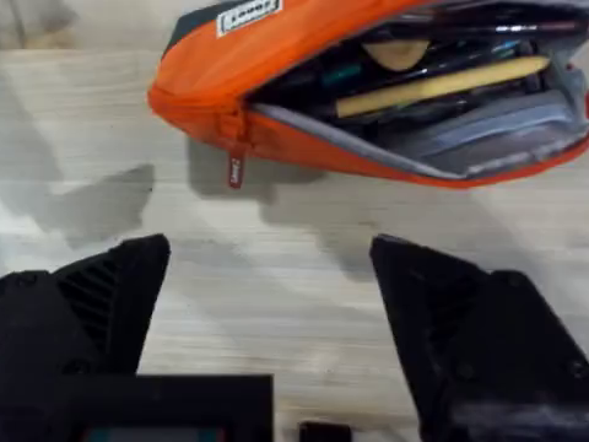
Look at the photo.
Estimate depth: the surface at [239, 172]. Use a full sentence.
In this image, the depth of the surface at [239, 172] is roughly 9.6 in.
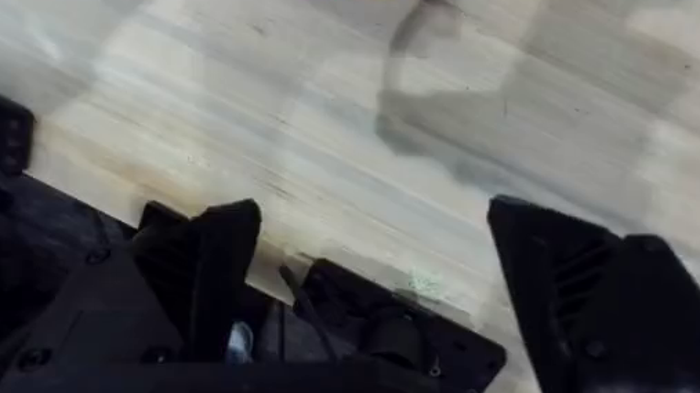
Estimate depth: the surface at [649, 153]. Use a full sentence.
In this image, the depth of the surface at [649, 153] is roughly 14.5 in.
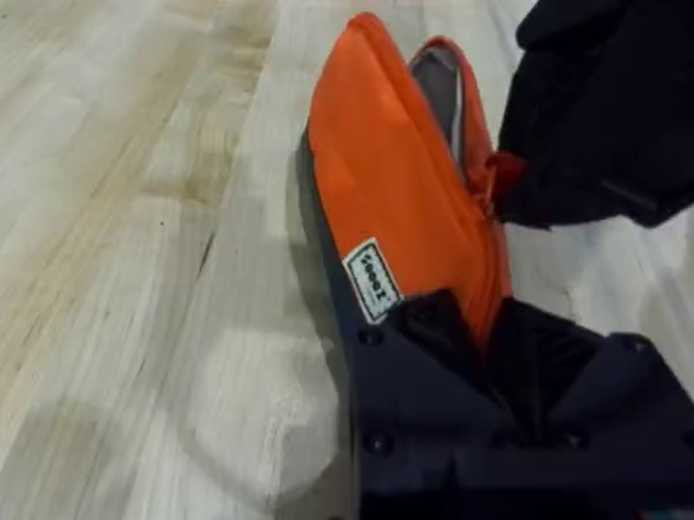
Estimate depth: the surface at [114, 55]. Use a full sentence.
In this image, the depth of the surface at [114, 55] is roughly 14.3 in.
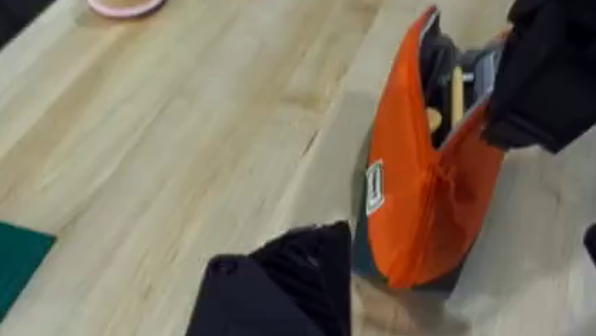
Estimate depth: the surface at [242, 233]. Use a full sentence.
In this image, the depth of the surface at [242, 233] is roughly 15.6 in.
